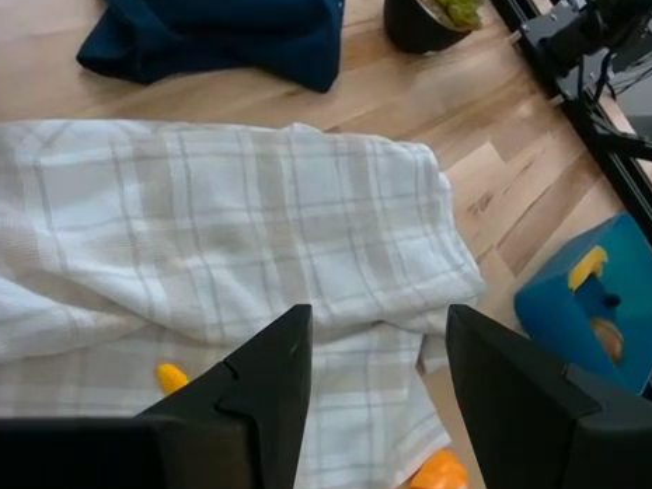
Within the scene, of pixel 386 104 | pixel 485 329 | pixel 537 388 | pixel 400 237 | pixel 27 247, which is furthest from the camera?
pixel 386 104

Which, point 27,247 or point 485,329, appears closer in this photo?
point 485,329

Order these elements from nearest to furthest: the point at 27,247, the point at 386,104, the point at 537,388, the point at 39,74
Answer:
the point at 537,388, the point at 27,247, the point at 39,74, the point at 386,104

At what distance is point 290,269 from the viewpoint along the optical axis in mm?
314

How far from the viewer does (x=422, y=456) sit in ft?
1.087

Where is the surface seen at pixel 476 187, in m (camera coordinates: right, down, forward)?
(0.160, -0.061, 0.479)

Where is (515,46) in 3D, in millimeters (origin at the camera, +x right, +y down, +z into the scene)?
(268, -280, 631)

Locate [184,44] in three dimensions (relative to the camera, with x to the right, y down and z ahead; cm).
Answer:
(-10.0, -14.2, 32.7)

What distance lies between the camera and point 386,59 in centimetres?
47.4

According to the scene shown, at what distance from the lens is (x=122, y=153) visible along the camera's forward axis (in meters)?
0.271

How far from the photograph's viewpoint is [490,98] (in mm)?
552

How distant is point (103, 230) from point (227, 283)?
7.6cm

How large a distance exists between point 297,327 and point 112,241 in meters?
0.200

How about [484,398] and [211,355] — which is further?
[211,355]

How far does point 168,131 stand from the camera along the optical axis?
0.290 m

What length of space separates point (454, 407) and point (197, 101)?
314 mm

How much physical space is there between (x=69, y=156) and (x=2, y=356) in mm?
113

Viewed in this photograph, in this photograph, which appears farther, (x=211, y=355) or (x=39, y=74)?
(x=39, y=74)

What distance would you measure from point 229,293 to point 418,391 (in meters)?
0.170

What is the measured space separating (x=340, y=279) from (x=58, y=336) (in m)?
0.179

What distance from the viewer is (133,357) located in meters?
0.253

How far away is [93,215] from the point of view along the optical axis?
258mm

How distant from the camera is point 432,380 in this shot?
363 millimetres
